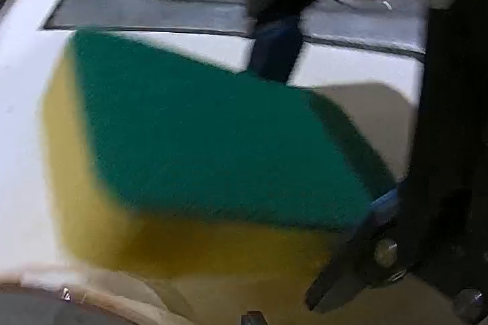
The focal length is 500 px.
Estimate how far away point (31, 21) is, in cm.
36.3
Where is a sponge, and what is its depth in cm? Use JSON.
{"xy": [182, 163], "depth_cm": 11.8}
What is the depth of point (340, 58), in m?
0.233
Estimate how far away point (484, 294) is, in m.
0.096
